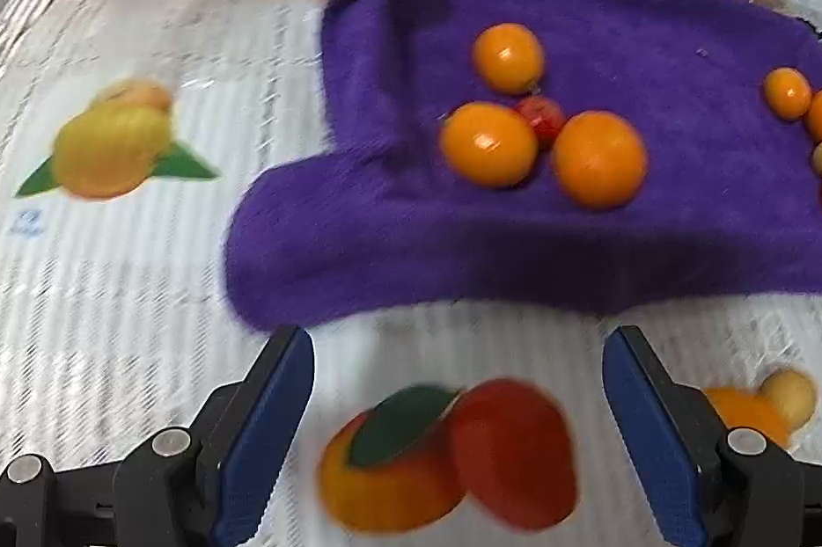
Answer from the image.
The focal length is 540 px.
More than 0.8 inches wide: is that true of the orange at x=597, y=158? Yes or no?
Yes.

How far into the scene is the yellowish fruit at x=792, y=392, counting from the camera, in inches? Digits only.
6

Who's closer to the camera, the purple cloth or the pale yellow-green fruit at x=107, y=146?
purple cloth

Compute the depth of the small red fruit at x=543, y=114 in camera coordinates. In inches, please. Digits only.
9

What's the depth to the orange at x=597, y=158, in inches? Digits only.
8

